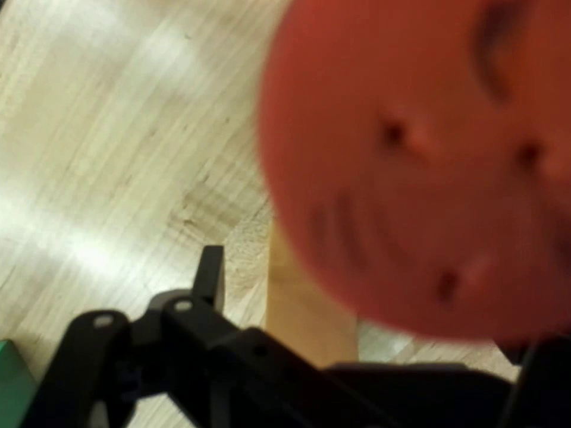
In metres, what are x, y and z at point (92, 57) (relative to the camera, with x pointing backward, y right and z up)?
(-0.176, -0.080, 0.065)

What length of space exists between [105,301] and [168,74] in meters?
0.116

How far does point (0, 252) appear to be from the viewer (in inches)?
8.13

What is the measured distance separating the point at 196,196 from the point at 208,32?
0.229 feet

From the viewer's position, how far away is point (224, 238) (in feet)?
0.672

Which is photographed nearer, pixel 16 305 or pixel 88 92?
pixel 88 92

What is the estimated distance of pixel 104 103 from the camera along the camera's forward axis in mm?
183

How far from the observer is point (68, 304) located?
21.7 centimetres

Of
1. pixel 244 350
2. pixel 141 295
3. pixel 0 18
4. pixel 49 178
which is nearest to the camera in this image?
pixel 244 350

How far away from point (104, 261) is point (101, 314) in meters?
0.114

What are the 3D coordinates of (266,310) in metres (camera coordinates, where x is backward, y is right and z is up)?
(-0.179, -0.008, -0.040)

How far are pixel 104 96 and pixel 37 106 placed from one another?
30 mm

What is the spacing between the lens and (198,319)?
0.107 meters

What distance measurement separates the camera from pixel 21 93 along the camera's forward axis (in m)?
0.181

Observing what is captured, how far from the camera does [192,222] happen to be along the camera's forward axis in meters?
0.202

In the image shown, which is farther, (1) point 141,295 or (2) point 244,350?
(1) point 141,295

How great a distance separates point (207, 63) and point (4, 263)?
0.140 metres

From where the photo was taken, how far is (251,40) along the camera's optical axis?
0.175m

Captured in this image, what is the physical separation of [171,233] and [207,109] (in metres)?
0.061

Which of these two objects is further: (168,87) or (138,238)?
(138,238)

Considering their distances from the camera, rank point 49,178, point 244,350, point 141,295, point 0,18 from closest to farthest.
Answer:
point 244,350, point 0,18, point 49,178, point 141,295

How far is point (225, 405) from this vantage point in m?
0.095

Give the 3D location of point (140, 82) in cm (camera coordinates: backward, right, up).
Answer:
(-18.0, -6.1, 5.5)
